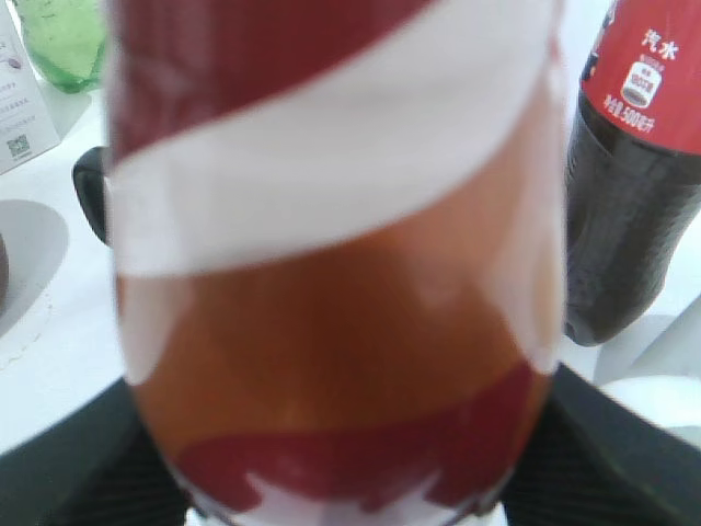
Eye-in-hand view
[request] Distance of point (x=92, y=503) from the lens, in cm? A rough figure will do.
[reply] 7cm.
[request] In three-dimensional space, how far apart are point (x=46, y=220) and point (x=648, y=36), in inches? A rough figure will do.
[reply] 10in.
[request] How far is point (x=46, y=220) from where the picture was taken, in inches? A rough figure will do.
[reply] 11in.
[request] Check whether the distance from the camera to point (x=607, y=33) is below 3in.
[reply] Nope.
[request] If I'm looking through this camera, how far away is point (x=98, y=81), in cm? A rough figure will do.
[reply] 36cm.
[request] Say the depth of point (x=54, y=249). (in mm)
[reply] 256mm.
